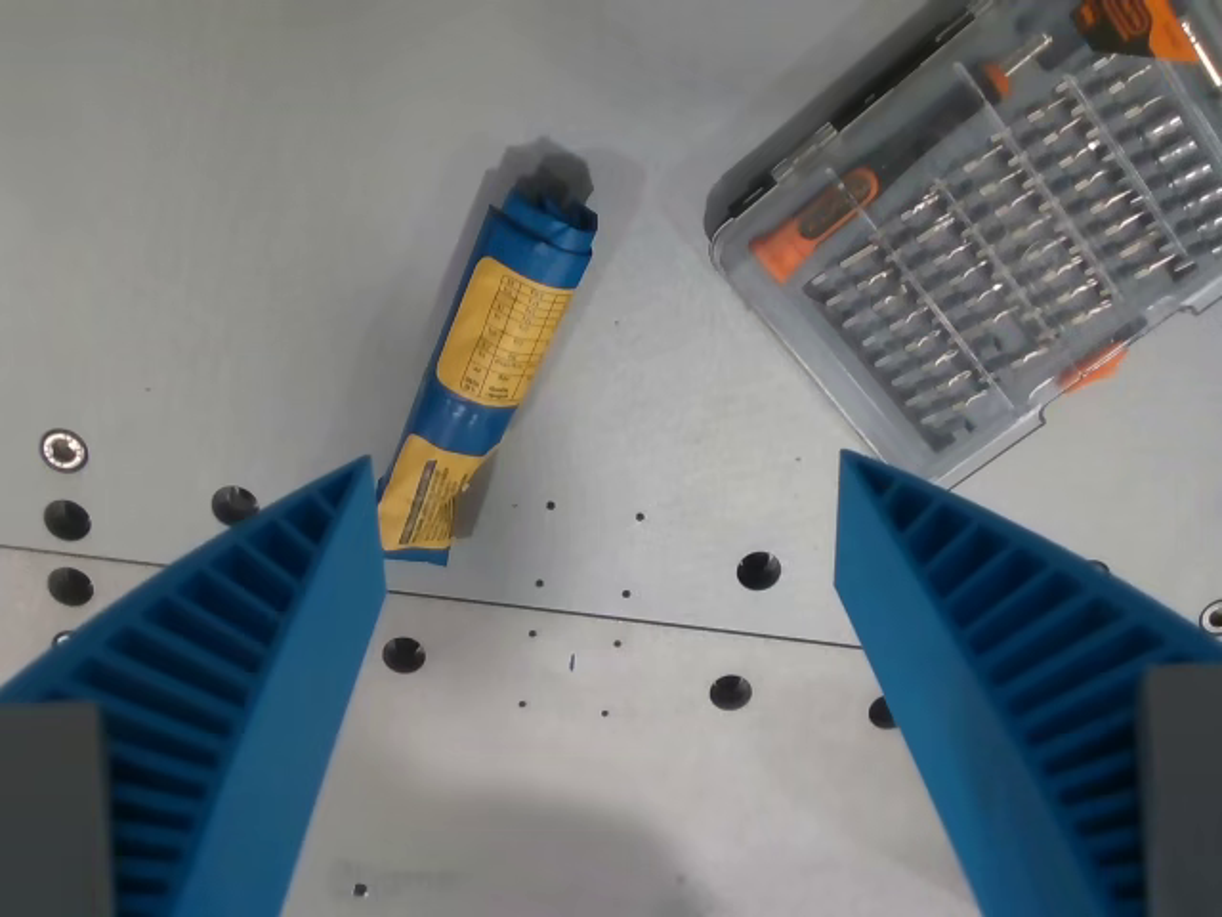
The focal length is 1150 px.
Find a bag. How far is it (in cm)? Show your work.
Position in the image: (487, 363)
Edges: (431, 357), (524, 397)
Size in the image = √((524 - 431)² + (397 - 357)²) = 101 px
Physical size ≈ 3.5 cm
Distance from the camera = focal length × physical size / size in the image = 1150 × 3.5 / 101 = 39.9 cm
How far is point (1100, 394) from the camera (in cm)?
44.4
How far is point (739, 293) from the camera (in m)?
0.41
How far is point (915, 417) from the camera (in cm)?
43.3
